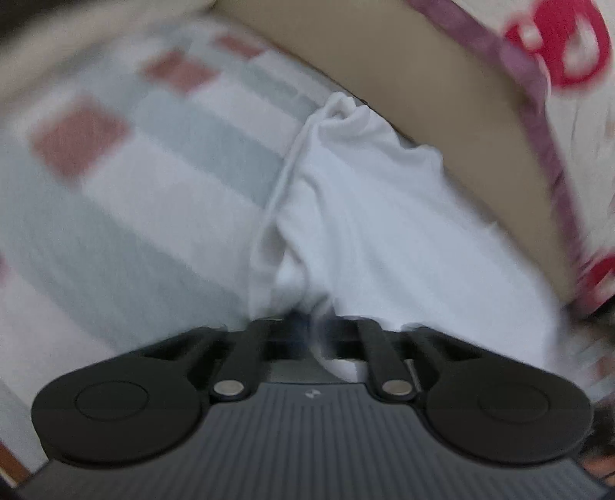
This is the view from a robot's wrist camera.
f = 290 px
1. How big is the depth gap between the point at (340, 139) and the point at (270, 326) in cm?
15 centimetres
2. Depth comparison between the point at (153, 400) and the point at (265, 127): which is farther?
The point at (265, 127)
3. How far from the camera would you say the point at (152, 399) is in cm?
5 centimetres
4. I want to know how far the point at (230, 362) is from the camera. (in cm)
7 centimetres
5. Give the depth of the point at (375, 12) relative to the camera. (in cm)
30 centimetres
6. What's the spatial distance between the point at (230, 362) and the point at (270, 326) in cm?
3 centimetres
